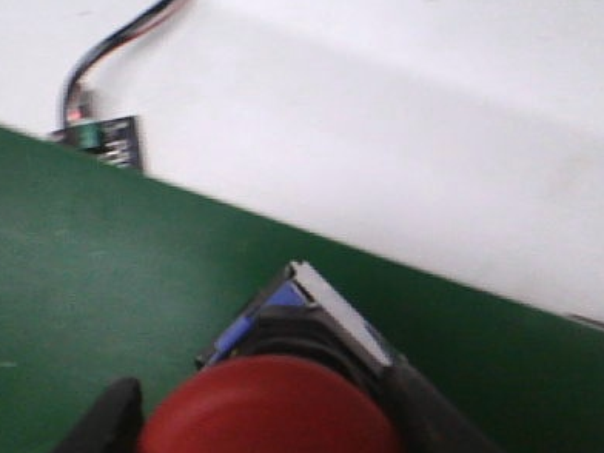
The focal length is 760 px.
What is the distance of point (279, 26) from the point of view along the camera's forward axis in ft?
0.996

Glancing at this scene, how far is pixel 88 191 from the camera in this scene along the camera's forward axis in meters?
0.229

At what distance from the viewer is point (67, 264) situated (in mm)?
228

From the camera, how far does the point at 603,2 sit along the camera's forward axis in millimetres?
306

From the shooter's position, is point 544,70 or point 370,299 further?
point 544,70

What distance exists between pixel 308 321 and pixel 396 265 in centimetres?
8.8

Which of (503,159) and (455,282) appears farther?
(503,159)

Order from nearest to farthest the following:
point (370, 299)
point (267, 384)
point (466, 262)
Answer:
point (267, 384), point (370, 299), point (466, 262)

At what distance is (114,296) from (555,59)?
0.194 meters

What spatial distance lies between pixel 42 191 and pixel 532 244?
0.184 meters

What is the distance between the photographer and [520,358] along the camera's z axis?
0.229m

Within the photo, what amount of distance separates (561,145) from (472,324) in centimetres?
10.8

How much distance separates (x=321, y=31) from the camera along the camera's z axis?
0.304m

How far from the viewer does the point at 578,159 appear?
30.3cm

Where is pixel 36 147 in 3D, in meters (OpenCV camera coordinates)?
(-0.081, -0.024, 0.229)

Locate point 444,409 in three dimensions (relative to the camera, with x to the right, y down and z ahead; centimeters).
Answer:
(1.8, 2.4, 9.9)

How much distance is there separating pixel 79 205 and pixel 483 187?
0.157 meters

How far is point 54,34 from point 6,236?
108 millimetres

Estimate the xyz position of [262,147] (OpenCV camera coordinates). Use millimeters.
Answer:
(-16, -32, 301)

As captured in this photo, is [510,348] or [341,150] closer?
[510,348]

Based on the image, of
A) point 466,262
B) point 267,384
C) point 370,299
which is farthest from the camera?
point 466,262

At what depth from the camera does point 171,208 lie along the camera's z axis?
0.229 m

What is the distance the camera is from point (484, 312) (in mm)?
229
